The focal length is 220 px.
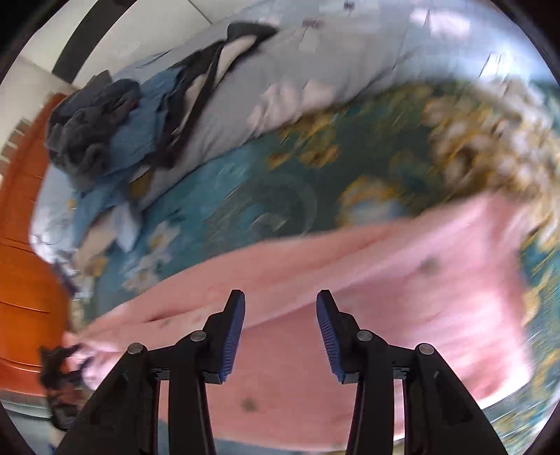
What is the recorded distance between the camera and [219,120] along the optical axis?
0.275m

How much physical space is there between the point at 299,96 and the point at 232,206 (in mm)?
165

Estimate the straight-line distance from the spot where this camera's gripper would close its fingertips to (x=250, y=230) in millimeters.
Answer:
132

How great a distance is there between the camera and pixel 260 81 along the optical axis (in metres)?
0.245

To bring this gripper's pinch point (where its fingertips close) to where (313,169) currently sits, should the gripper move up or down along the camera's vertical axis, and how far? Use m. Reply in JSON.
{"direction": "up", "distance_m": 0.115}

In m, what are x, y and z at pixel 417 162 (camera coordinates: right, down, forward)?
(0.138, -0.078, 0.174)

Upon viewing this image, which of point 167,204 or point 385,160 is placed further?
point 167,204

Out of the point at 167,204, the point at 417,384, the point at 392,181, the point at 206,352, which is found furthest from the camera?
the point at 167,204

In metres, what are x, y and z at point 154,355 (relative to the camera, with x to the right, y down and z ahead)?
(-0.050, 0.046, 0.067)

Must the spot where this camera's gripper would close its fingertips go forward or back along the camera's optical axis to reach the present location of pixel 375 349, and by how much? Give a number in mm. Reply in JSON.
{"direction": "back", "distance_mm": 62}

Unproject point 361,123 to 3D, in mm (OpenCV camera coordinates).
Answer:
(96, -137, 211)

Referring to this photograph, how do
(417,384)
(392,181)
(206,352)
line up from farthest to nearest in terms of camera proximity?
(392,181)
(206,352)
(417,384)

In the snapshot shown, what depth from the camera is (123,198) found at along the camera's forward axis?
31.8 cm

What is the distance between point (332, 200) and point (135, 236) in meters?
0.377

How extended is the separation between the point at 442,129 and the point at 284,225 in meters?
0.215

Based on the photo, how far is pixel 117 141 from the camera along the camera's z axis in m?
0.264

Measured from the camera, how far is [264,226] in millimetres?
239

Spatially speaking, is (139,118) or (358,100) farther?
(139,118)

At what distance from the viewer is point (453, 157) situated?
0.507 ft

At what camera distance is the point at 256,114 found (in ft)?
0.822

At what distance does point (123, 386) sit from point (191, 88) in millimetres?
422

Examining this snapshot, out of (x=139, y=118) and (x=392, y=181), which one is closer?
(x=392, y=181)

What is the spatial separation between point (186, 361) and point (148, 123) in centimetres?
37.3

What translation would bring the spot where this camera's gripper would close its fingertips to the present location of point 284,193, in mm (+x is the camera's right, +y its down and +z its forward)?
(5, -90, 108)

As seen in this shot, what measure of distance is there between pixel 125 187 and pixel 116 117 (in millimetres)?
141

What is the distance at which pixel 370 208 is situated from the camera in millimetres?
189

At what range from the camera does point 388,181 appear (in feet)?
0.608
